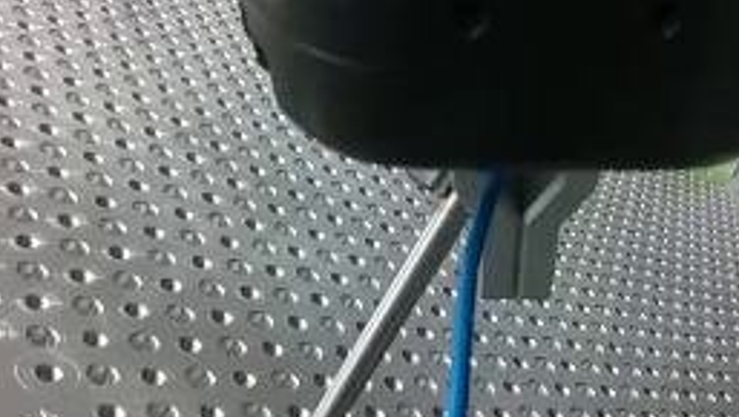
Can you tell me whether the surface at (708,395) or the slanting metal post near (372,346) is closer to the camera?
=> the slanting metal post near (372,346)
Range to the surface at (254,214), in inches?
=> around 14.1 in
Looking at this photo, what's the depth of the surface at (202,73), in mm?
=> around 448 mm
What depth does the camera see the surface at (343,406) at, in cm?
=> around 22.5 cm
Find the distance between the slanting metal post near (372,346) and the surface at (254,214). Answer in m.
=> around 0.153 m
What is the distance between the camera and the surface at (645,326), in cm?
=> around 43.6 cm
